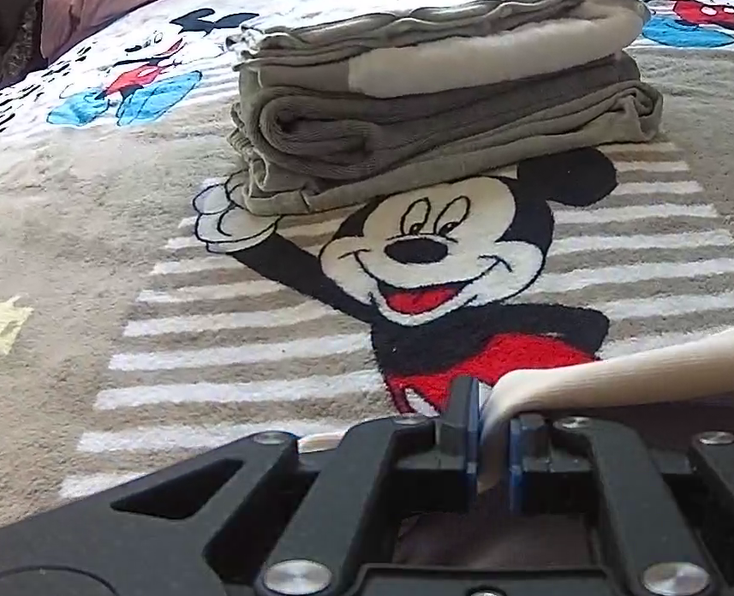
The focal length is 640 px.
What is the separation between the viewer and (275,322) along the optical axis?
28.5 cm

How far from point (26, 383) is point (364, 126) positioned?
22.4cm

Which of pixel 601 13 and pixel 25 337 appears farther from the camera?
pixel 601 13

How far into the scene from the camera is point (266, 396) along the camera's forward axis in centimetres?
25.0

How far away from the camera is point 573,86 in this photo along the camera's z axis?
36.0cm

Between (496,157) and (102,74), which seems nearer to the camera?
(496,157)

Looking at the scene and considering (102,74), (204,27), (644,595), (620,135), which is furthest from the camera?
(204,27)

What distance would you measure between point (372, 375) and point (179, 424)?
0.265ft

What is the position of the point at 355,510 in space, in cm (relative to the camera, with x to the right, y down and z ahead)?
(-0.2, 2.7, 7.9)

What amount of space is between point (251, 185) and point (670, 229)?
0.767 feet

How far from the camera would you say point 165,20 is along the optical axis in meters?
0.830

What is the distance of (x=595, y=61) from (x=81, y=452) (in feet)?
1.171

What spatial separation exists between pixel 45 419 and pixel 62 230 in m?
0.175

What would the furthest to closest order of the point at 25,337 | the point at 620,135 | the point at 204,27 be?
the point at 204,27
the point at 620,135
the point at 25,337

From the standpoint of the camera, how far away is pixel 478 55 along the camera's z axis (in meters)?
0.337

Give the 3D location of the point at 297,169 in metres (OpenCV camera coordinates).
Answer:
(-0.039, -0.069, 0.343)

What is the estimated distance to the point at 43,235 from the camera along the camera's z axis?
0.396m

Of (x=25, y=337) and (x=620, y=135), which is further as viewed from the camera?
(x=620, y=135)

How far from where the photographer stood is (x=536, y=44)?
1.117ft

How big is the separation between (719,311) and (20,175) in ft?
1.704

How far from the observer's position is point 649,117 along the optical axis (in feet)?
1.156

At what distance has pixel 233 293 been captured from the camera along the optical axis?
30.8 cm

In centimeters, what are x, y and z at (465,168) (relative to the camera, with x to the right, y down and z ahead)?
(5.4, -7.2, 34.6)
